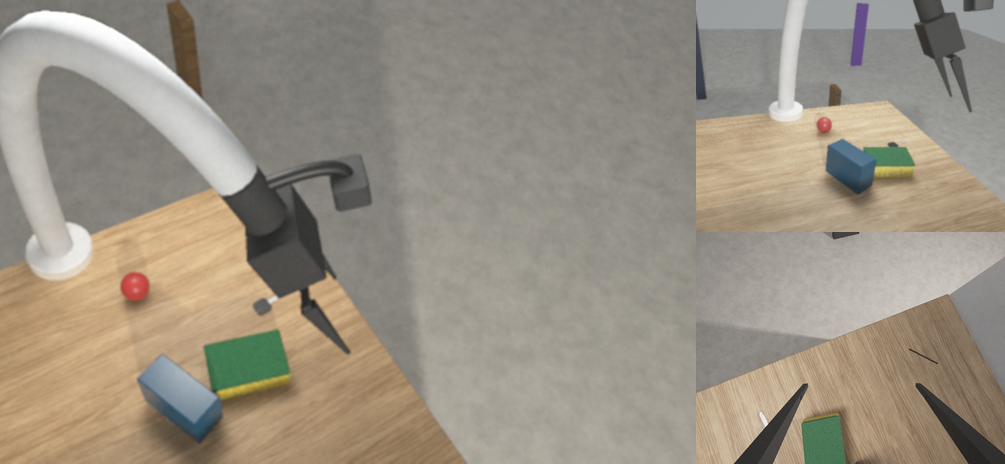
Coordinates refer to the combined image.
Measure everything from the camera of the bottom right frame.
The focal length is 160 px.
Work out how far the sponge at 823,439 is from the camera's viewpoint. Use millimeters. Tell me briefly.
Answer: Roughly 277 mm from the viewpoint.
What's the depth of the spot at 776,316 in this frame in millimeters? Tell me briefly.
Answer: About 1165 mm.
For the spot at 1003,327 and the spot at 775,319, whose distance to the camera is larger? Tell me briefly.
Answer: The spot at 775,319, I'd say.
distance camera the spot at 880,290
Use millimeters. Answer in a sentence.
Answer: I'd say 1365 mm.
